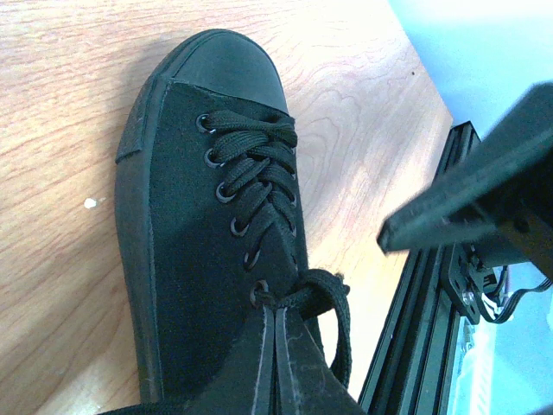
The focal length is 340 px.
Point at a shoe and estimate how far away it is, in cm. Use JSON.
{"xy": [210, 220], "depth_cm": 14.4}
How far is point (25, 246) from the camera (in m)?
0.122
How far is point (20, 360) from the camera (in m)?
0.112
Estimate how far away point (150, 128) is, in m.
0.144
